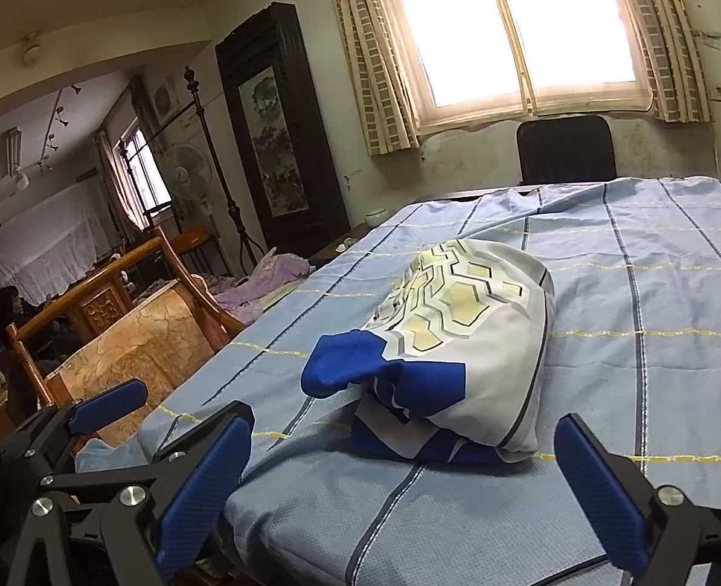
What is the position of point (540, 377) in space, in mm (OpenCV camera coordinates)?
(126, 59, 236)

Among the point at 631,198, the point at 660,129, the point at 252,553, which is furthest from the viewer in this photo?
the point at 660,129

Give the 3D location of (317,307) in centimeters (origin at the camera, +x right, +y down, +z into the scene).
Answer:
(-6.7, 2.1, 57.4)

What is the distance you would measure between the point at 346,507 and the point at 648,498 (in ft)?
0.74

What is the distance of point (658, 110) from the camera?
94.6 centimetres

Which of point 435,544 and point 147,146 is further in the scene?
point 147,146

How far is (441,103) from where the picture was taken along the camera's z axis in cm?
163.8

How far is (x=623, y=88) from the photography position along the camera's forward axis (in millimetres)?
1083

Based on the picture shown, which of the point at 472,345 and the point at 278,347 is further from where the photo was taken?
the point at 278,347

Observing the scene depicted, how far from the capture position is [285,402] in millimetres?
383

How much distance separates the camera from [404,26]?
1.48 meters

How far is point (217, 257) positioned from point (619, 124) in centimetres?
277.5

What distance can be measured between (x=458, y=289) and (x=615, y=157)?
1457 millimetres

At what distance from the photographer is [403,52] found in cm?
153.6

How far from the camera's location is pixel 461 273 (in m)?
0.32

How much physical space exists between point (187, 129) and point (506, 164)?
88.09 inches

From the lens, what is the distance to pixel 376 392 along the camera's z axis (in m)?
0.28

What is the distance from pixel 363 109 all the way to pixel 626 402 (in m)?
1.68

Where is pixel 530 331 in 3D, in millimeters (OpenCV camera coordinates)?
(125, 28, 253)

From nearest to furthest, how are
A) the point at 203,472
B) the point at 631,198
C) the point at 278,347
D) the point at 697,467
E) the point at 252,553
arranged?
the point at 203,472, the point at 697,467, the point at 252,553, the point at 278,347, the point at 631,198

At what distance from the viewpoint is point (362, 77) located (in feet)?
5.02

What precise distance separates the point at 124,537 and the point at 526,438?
9.12 inches

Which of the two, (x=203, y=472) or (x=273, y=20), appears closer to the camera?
(x=203, y=472)
